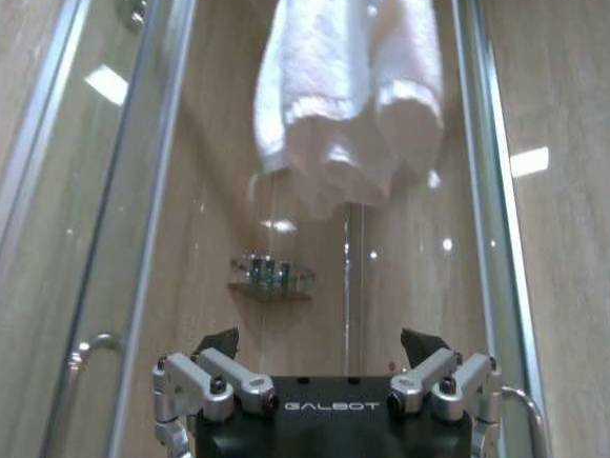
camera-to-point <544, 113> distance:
96 centimetres
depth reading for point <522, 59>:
104 centimetres
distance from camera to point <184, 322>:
102 centimetres
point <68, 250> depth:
72 centimetres
